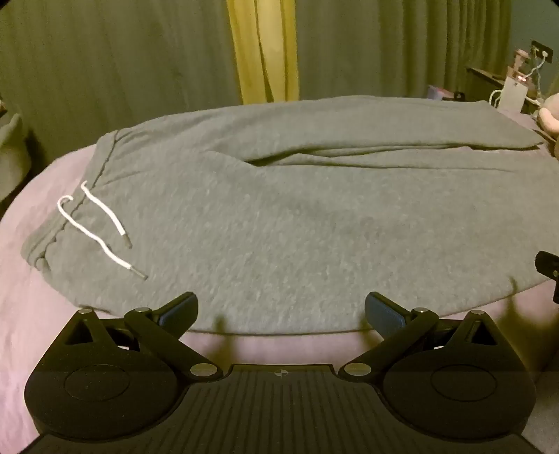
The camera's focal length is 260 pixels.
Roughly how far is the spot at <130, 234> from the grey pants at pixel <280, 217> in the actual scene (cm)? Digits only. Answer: 17.1
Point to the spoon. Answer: No spoon in view
